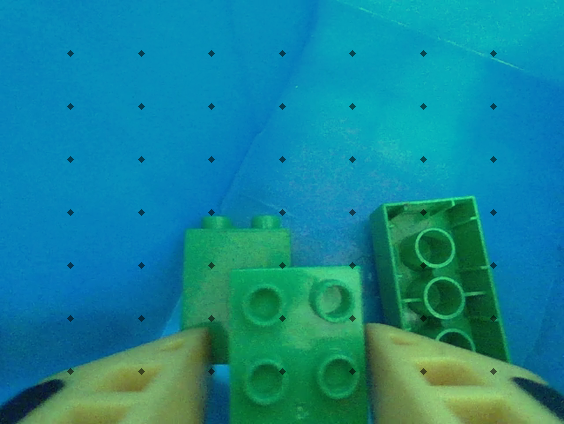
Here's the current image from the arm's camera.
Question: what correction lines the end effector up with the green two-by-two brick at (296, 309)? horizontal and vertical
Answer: 2 millimetres right; 19 millimetres up

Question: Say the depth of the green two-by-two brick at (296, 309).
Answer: around 78 millimetres

